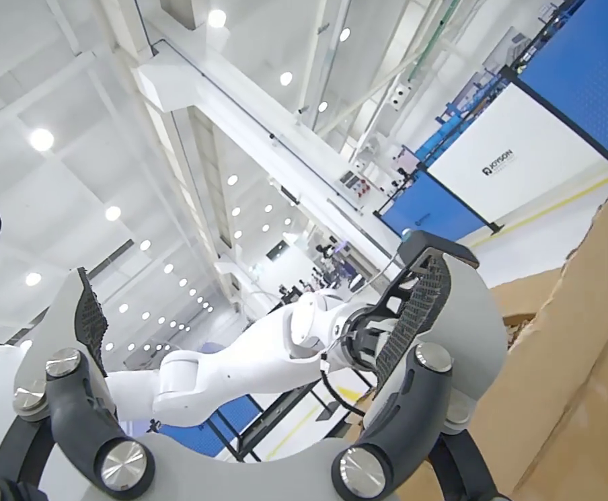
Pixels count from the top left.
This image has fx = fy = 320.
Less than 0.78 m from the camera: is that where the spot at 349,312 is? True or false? True
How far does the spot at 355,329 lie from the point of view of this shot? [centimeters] 36.7
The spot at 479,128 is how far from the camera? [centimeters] 330.2
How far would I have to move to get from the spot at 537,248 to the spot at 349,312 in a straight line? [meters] 2.772
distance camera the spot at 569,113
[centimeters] 268.7
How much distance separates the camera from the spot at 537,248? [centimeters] 260.8
